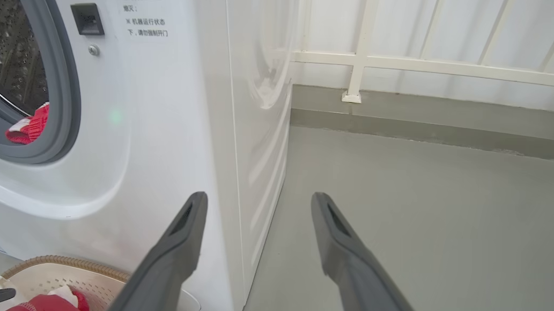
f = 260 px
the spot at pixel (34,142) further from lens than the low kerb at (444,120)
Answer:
No
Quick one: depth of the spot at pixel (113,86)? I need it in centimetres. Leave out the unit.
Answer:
22
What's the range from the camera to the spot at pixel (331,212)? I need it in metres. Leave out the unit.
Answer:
0.10
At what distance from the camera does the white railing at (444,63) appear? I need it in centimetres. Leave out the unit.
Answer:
102
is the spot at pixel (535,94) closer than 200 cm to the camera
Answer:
Yes
